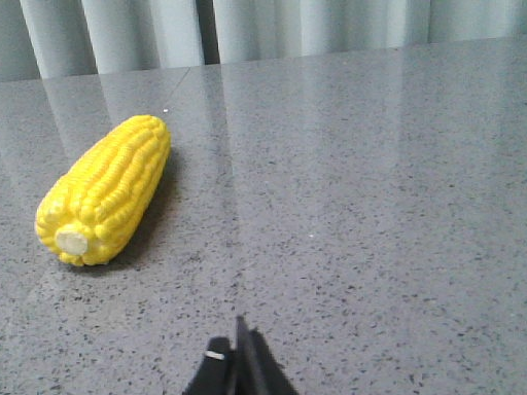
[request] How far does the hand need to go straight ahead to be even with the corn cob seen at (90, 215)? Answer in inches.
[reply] 5.8 inches.
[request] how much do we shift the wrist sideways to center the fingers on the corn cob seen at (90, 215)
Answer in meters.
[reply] About 0.075 meters left, I think.
